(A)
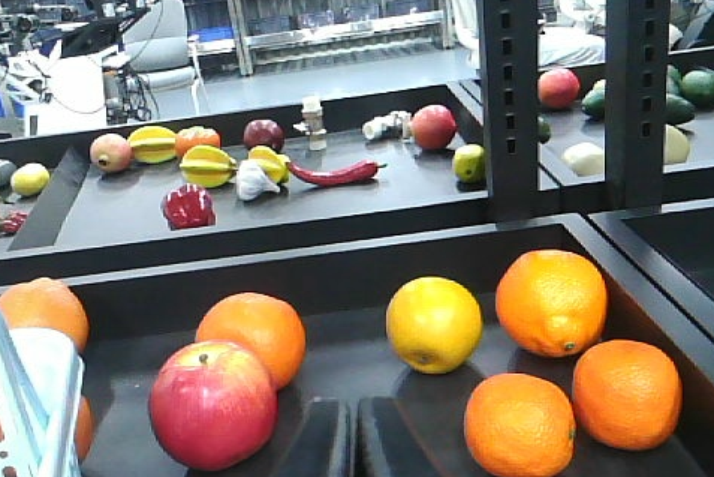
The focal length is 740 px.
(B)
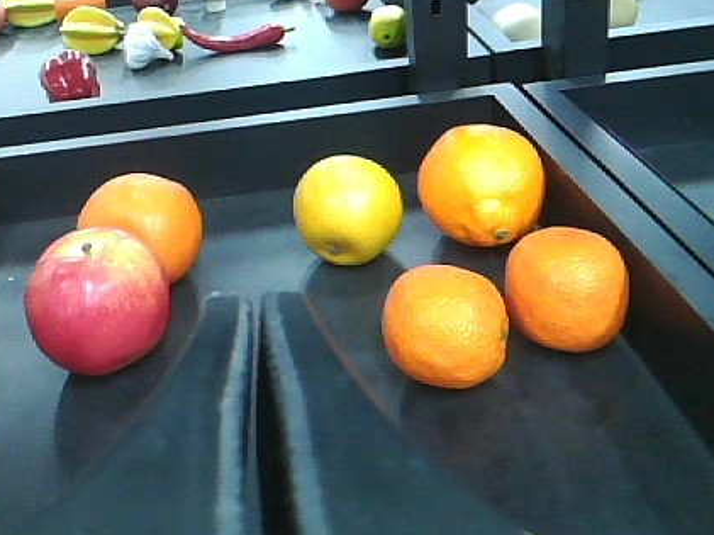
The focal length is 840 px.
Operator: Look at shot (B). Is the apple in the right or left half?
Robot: Left.
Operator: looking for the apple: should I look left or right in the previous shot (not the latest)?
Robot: Left.
